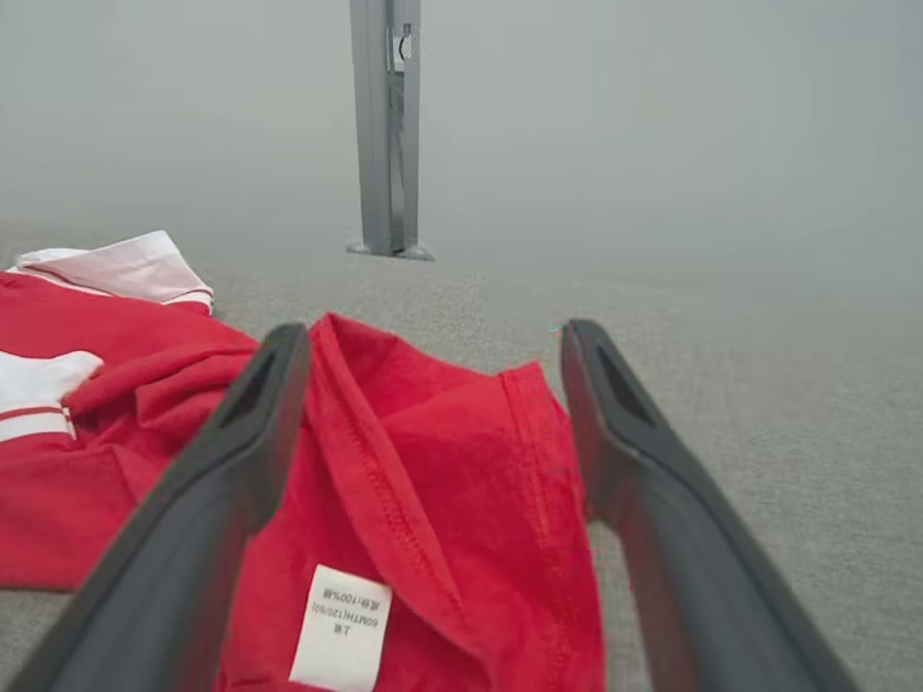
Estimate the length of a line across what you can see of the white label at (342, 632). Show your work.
True size ≈ 2.3 cm
Endpoints: (303, 623), (382, 641)
Size in pixels = √((382 - 303)² + (641 - 623)²) = 81 px
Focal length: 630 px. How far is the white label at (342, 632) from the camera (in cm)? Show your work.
Distance = focal length · true size / size in pixels = 630 · 2.3 / 81 = 17.9 cm
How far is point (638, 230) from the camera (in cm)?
69.8
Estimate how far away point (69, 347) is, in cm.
32.6
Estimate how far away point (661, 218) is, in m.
0.685
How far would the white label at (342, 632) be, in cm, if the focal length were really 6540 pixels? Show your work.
Distance = focal length · true size / size in pixels = 6540 · 2.3 / 81 = 185.7 cm
